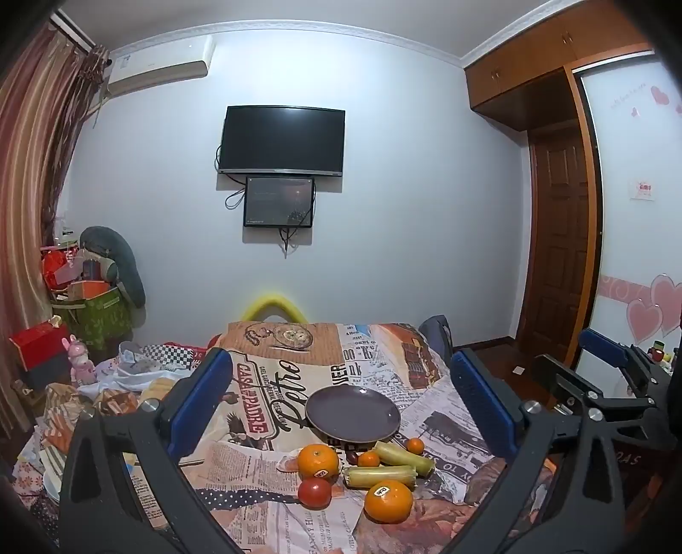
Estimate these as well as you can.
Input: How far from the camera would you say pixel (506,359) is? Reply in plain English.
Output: In camera coordinates, pixel (506,359) has a depth of 1.83 m.
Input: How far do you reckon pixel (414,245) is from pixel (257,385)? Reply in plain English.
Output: The distance of pixel (414,245) from pixel (257,385) is about 1.42 m.
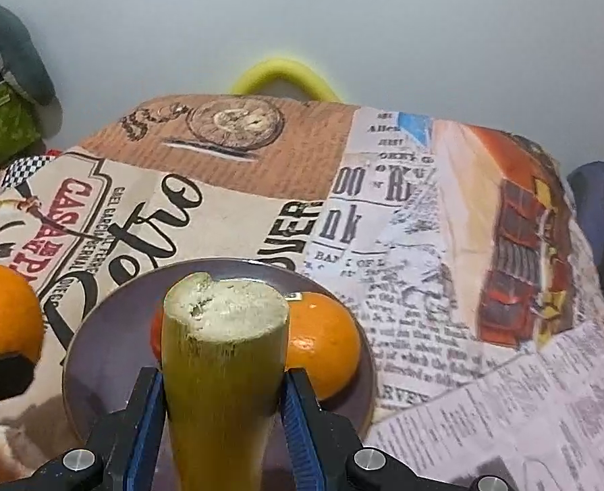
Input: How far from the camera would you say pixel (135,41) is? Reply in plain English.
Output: In camera coordinates, pixel (135,41) has a depth of 1.22 m.
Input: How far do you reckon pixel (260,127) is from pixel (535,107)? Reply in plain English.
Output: The distance of pixel (260,127) from pixel (535,107) is about 1.06 m.
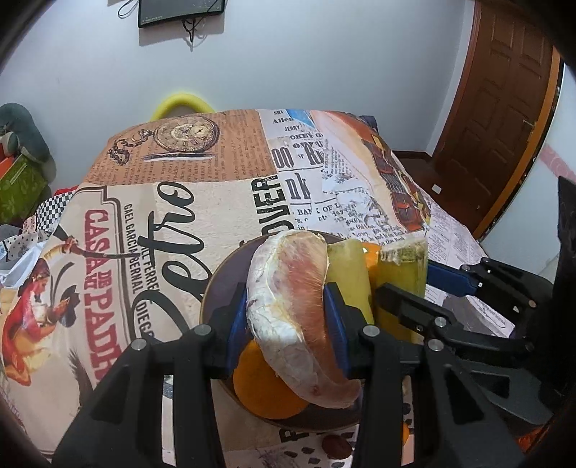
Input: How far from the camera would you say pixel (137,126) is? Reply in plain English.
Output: In camera coordinates, pixel (137,126) has a depth of 0.35 m.
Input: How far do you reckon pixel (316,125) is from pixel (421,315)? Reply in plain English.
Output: The distance of pixel (316,125) from pixel (421,315) is about 0.42 m.
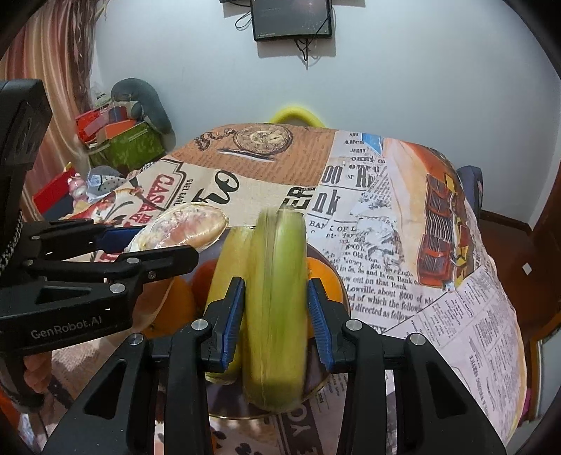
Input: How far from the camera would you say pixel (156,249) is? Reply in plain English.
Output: In camera coordinates, pixel (156,249) has a depth of 0.11 m.
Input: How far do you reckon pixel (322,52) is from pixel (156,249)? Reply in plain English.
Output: The distance of pixel (322,52) from pixel (156,249) is about 1.20 m.
